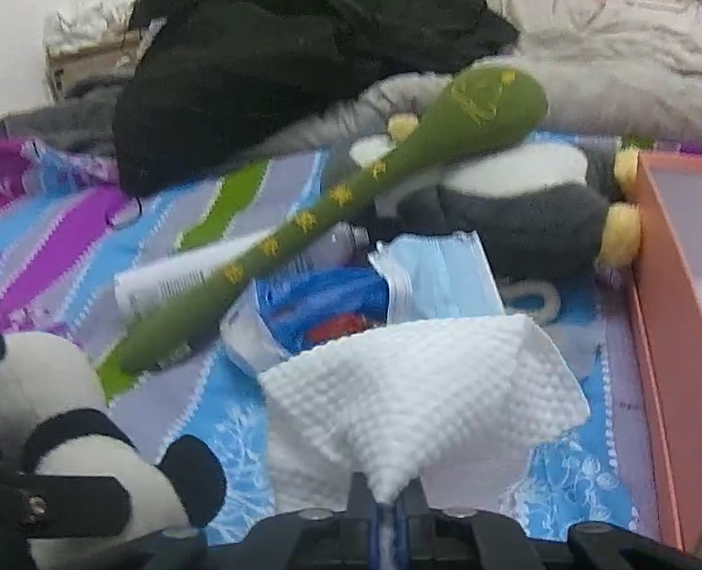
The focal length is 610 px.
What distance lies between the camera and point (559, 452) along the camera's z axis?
343 mm

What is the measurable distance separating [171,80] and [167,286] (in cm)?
36.4

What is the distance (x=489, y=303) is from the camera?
1.458 ft

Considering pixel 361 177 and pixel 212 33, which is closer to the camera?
pixel 361 177

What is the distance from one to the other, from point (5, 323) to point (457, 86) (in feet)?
1.652

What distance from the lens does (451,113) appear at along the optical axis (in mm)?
529

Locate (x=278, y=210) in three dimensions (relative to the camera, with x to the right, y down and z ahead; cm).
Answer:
(-8.0, -8.3, 67.8)

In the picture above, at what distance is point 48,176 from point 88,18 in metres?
1.233

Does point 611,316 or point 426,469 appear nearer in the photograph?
point 426,469

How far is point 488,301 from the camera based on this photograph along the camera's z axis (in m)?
0.445

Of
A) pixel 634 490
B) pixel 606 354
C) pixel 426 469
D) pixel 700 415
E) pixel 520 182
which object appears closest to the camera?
pixel 426 469

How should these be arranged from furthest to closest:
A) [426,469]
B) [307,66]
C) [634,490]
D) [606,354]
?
[307,66], [606,354], [634,490], [426,469]

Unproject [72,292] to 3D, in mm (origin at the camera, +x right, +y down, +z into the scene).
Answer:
(-288, 3, 593)

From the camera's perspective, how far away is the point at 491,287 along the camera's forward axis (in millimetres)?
452

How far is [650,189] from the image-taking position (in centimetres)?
43.1

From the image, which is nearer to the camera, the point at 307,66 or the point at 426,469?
the point at 426,469

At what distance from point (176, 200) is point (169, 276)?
226 millimetres

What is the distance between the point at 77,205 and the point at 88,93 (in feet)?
1.518

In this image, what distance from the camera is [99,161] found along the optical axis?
0.845 meters

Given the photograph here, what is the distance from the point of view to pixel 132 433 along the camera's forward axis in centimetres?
40.5

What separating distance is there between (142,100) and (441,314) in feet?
1.807

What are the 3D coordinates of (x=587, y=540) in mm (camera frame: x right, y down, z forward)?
(35, 37, 80)

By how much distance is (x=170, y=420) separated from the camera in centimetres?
42.7
